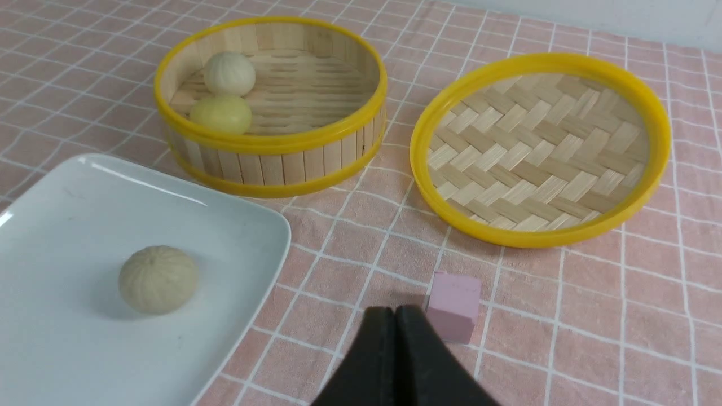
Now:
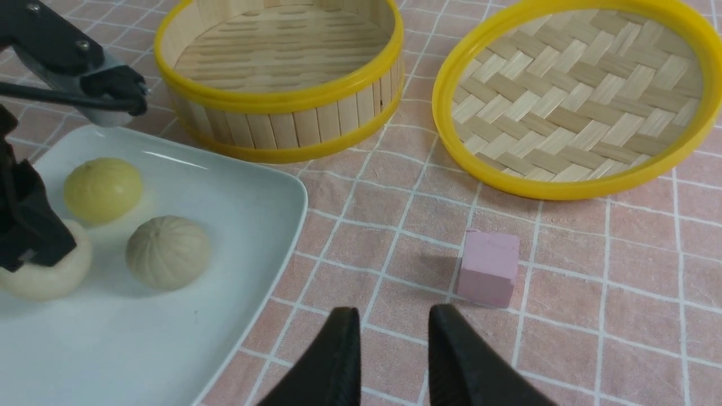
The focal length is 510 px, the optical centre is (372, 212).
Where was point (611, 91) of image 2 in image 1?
[570, 150]
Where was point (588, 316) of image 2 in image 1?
[539, 354]
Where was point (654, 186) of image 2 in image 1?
[605, 237]
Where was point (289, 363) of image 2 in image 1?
[264, 388]
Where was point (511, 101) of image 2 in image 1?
[481, 152]
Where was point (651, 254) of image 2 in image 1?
[598, 300]
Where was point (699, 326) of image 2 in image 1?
[637, 368]
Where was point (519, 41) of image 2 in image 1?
[491, 97]
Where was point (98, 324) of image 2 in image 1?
[88, 344]
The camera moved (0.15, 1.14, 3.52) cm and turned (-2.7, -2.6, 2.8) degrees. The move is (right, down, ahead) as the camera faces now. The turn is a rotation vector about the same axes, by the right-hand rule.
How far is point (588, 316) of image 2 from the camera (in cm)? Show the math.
Match in image 1: (539, 354)
Lens distortion: small
With the camera's turn undone = (539, 354) rotated by (2.7, 2.6, -2.8) degrees = (569, 322)
Disparity in x = 569 - 588 = -19 px
Pixels from centre = 569 - 372 = 197 px
Depth = (focal length * move right - pixels from centre * move ahead) / disparity = (510 * 0.15 - 197 * 3.52) / (-19) = (76.5 - 693.44) / (-19) = -616.94 / (-19) = 32.5 cm
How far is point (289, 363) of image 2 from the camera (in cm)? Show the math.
Match in image 1: (264, 388)
Lens distortion: small
With the camera's turn undone = (264, 388) rotated by (2.7, 2.6, -2.8) degrees = (297, 365)
Disparity in x = 297 - 289 = 8 px, too small to triangulate
Depth by eye ~ 31.9 cm
